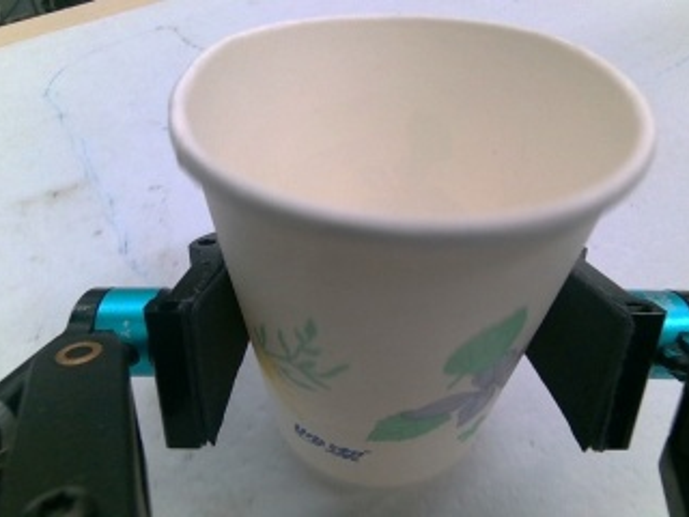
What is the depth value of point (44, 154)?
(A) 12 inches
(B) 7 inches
B
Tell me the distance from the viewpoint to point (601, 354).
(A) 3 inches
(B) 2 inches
A
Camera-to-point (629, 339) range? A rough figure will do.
3 inches
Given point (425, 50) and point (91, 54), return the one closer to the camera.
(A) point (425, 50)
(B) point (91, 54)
A
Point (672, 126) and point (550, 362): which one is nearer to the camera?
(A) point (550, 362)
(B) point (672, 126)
A
